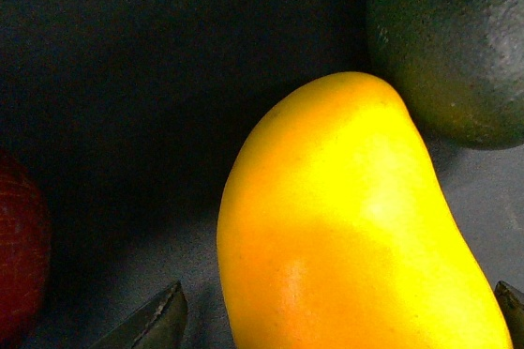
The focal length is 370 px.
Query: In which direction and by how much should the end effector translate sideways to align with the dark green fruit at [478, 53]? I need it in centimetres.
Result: right by 3.1 cm
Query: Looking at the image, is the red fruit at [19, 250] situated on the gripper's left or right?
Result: left
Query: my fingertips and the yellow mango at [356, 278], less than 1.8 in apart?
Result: yes
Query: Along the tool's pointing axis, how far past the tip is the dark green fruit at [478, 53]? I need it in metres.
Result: 0.012 m
